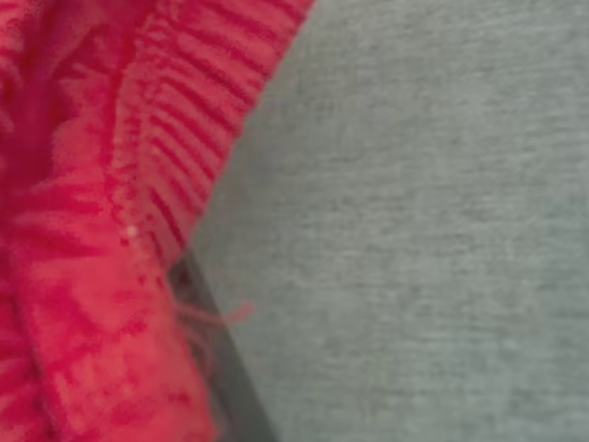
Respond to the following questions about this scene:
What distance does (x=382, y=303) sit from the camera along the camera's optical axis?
0.106 metres

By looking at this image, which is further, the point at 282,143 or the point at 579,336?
the point at 282,143

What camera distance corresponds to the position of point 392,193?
0.375 ft

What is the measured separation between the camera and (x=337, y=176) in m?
0.117

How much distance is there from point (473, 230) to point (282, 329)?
30 mm

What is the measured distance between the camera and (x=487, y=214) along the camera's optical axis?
111 millimetres

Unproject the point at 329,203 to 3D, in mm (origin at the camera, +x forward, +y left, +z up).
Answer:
(115, -5, 3)

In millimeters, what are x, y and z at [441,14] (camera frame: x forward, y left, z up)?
(132, -25, 36)

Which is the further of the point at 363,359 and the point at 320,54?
the point at 320,54

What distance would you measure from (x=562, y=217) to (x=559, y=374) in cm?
2.2

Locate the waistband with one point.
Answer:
[91, 322]

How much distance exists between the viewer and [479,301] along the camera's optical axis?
0.105m

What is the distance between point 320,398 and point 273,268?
0.020 m

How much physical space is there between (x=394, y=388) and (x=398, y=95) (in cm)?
4.9

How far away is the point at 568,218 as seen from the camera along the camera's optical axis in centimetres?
10.9

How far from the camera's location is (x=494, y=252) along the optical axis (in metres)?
0.108

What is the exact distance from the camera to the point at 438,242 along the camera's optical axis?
10.9 cm
